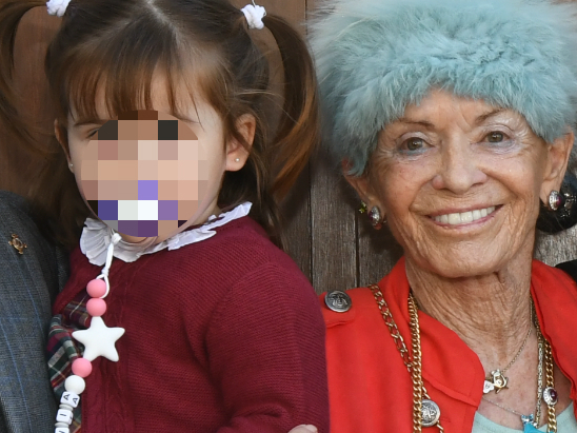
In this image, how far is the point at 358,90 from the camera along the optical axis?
2.34 meters

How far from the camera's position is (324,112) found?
2.48 m

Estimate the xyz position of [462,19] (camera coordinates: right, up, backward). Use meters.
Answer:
(0.28, 0.32, -2.31)

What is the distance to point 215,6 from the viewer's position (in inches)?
91.5

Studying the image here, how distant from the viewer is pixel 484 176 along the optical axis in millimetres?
2317

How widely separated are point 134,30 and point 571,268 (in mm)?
913

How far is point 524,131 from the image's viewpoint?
7.71 feet

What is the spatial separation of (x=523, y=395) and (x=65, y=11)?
101 cm

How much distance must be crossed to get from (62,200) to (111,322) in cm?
30

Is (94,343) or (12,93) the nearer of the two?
(94,343)

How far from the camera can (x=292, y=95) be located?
2.53 meters

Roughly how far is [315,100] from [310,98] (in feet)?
0.03

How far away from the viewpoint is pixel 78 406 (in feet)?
7.15

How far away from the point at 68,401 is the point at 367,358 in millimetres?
506

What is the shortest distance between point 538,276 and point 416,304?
249mm

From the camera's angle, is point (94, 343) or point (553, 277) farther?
point (553, 277)

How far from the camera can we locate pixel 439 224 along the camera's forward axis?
7.64 ft

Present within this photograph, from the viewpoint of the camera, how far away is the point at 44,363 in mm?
2195

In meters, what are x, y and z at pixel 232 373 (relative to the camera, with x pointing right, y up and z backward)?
(-0.08, -0.24, -2.13)

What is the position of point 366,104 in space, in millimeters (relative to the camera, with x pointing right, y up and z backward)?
(129, 182, -2323)
